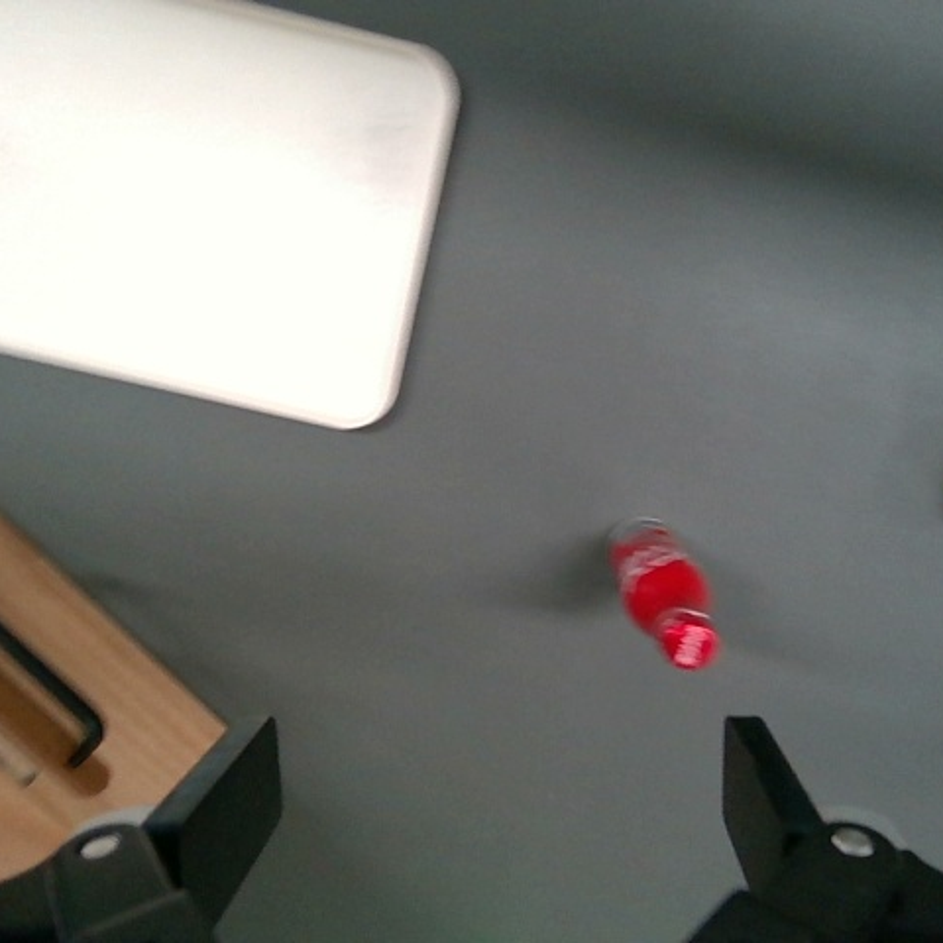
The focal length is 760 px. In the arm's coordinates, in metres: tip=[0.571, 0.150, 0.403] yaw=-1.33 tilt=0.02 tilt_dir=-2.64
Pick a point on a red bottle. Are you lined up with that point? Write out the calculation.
Red bottle: pixel (661, 588)
Spot straight below the gripper: (526, 461)
Gap right in the picture ≈ 0.081 m
Gap up in the picture ≈ -0.059 m
Picture right, in the arm's axes = (cos(yaw), sin(yaw)) = (cos(-1.33), sin(-1.33)) = (0.238, -0.971)
Picture up, in the arm's axes = (-sin(yaw), cos(yaw)) = (0.971, 0.238)
Move = gap right × picture right + gap up × picture up = 0.081 × (0.238, -0.971) + (-0.059) × (0.971, 0.238) = (-0.038, -0.093) m
New position = tip + move = (0.571, 0.150) + (-0.038, -0.093) = (0.533, 0.057) m
Distance to move = √((-0.038)² + (-0.093)²) = 0.100 m
Lined up (within 0.02 m)? 0.100 ≥ 0.02, so no
